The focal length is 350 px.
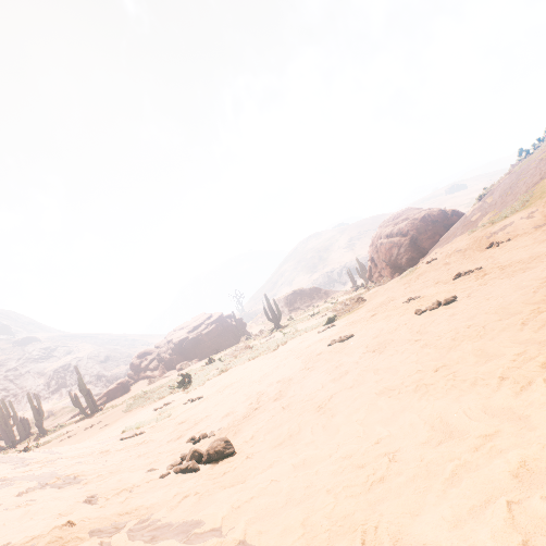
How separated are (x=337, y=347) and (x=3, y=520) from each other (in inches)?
236

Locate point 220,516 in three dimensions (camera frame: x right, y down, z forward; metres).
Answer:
(-0.28, 1.28, 1.71)

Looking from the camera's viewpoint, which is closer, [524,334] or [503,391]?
[503,391]

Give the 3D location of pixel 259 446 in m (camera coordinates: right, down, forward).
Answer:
(-0.14, 1.71, 3.26)

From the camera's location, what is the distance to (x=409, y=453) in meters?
2.12

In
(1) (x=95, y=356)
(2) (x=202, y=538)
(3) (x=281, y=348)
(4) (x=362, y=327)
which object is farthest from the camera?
(1) (x=95, y=356)

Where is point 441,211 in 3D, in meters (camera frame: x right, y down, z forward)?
(10.43, -3.68, 22.69)

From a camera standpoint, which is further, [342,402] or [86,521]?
[342,402]

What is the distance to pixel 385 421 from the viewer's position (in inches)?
111

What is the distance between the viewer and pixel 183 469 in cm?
301

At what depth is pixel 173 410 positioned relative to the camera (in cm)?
864

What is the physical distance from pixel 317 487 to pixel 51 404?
220 feet

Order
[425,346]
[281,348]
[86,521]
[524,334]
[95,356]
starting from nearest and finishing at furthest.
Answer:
[86,521]
[524,334]
[425,346]
[281,348]
[95,356]

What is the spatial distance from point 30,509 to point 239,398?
4153 mm

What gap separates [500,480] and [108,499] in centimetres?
260

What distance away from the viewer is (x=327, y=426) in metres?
3.21

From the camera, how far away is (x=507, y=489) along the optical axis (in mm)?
1502

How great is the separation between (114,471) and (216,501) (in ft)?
7.07

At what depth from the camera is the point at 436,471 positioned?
72.0 inches

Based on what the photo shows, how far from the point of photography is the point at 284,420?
3911 millimetres

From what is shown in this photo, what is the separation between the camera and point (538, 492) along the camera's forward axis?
56.1 inches

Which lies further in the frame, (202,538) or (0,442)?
(0,442)

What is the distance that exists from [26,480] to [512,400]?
4.75 m
